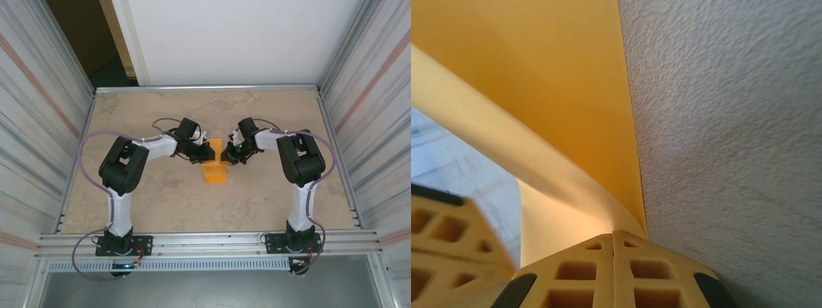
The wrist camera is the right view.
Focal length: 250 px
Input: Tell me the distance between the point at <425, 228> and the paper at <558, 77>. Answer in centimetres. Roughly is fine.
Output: 7 centimetres
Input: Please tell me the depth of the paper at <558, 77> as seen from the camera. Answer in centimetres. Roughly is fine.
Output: 7 centimetres
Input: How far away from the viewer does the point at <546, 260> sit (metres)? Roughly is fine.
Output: 0.07 metres
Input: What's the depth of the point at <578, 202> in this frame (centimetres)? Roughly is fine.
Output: 10 centimetres
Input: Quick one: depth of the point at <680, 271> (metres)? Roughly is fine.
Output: 0.06 metres
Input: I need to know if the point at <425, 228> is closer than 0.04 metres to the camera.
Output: no
